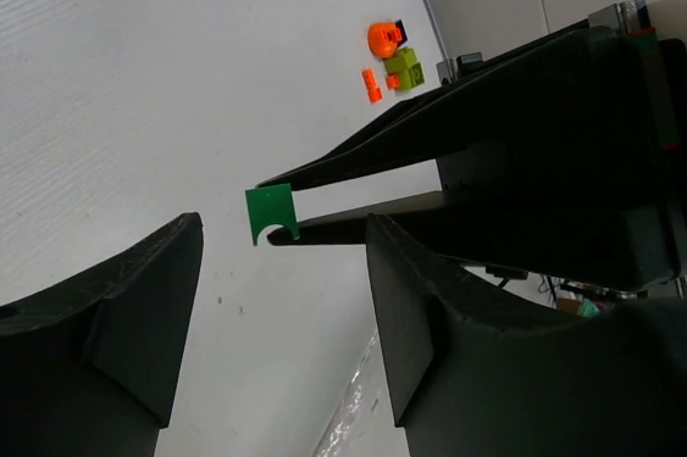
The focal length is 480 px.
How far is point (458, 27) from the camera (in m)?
0.812
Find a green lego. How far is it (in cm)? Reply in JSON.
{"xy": [270, 204], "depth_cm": 16.1}
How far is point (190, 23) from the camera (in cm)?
40.1
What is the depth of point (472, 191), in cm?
16.8
